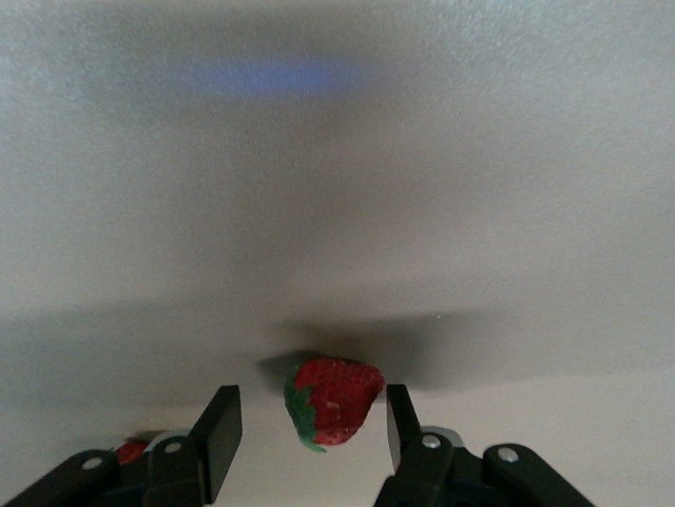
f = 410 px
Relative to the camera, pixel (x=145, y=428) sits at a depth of 18 cm.
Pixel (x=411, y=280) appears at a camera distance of 14 cm.
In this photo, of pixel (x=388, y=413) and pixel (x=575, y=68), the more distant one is pixel (x=388, y=413).
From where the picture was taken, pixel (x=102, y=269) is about 14 cm away.
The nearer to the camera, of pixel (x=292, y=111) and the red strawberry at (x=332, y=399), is pixel (x=292, y=111).
